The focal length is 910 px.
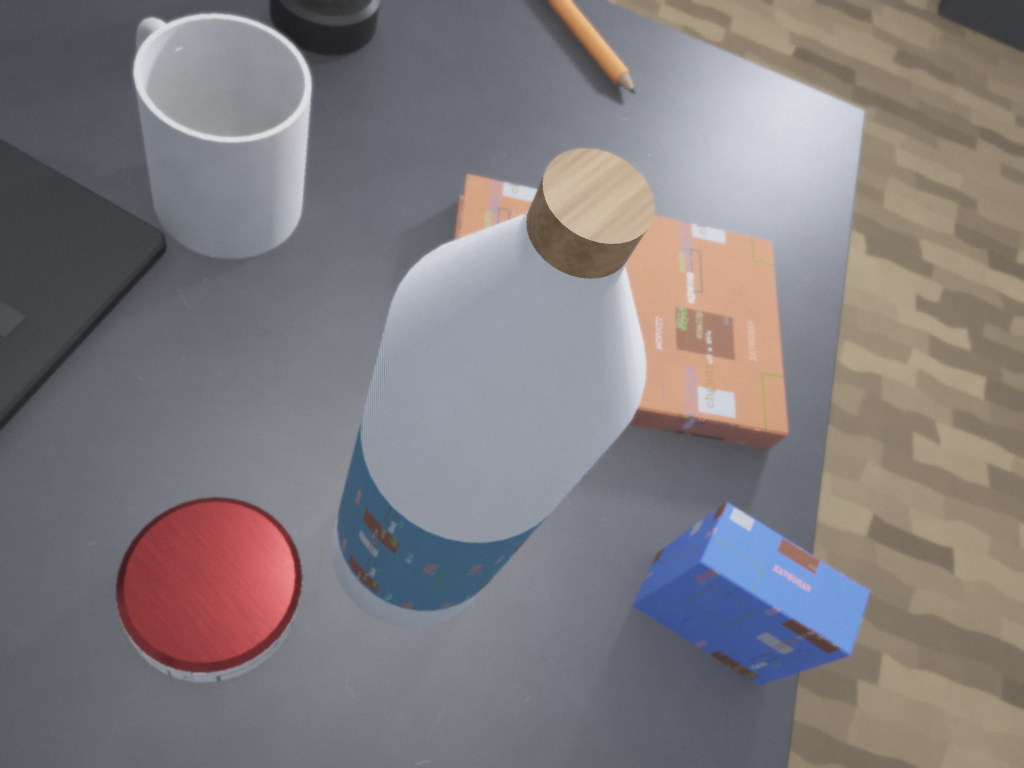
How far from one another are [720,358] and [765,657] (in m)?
0.189

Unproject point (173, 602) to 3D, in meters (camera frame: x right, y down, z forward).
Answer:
(-0.158, 0.102, 0.422)

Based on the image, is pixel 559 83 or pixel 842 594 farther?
pixel 559 83

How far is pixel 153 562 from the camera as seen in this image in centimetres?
42.7

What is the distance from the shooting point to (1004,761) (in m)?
1.195

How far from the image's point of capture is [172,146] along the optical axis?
469 mm

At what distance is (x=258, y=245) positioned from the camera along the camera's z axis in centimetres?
54.7

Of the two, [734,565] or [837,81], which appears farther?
[837,81]

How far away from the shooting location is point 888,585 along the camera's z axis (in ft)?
4.171

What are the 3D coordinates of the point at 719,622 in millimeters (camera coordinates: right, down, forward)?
(109, 125, 475)

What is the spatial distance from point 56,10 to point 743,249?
48.8cm

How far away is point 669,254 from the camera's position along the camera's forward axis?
1.992ft

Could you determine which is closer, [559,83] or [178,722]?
[178,722]

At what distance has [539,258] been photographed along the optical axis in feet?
0.779

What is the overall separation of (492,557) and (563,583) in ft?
0.489

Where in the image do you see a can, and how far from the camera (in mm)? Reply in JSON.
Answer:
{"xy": [209, 589], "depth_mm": 428}

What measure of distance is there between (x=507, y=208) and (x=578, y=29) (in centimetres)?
20.6

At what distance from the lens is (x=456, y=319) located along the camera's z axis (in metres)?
0.262

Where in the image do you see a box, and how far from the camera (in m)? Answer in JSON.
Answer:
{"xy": [752, 598], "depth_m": 0.438}
